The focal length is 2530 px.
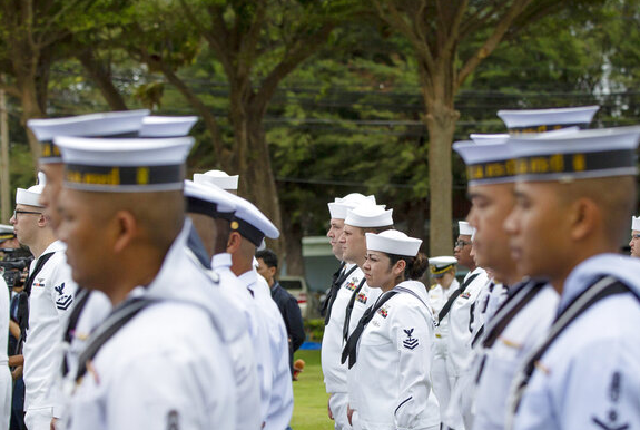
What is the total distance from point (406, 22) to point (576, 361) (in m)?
46.1

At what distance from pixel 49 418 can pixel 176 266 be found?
369 inches

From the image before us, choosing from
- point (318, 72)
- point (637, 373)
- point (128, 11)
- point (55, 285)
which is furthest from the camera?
point (318, 72)

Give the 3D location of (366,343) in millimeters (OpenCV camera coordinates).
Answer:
(305, 838, 16489)

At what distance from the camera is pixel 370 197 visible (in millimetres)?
20469

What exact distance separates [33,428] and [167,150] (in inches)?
376

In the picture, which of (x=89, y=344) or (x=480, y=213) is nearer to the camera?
(x=89, y=344)

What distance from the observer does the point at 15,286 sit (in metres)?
24.7

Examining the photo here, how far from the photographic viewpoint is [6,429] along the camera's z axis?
20.3 m

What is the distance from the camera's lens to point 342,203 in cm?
2116

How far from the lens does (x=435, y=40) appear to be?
2089 inches

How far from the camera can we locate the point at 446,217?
53638 millimetres

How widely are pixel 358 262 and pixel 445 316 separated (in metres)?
10.9

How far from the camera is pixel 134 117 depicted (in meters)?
6.84

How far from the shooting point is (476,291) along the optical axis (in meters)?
25.6

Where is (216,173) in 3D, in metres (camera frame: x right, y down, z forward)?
(-0.68, -0.28, 16.73)

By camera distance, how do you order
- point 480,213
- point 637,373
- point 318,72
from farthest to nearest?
point 318,72
point 480,213
point 637,373

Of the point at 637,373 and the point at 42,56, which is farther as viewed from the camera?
the point at 42,56

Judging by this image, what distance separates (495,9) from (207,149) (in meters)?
27.0

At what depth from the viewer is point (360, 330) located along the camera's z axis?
665 inches

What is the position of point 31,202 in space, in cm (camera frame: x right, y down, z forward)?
(-199, -9, 1755)

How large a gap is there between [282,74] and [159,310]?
168 feet

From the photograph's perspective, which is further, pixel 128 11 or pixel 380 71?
pixel 380 71
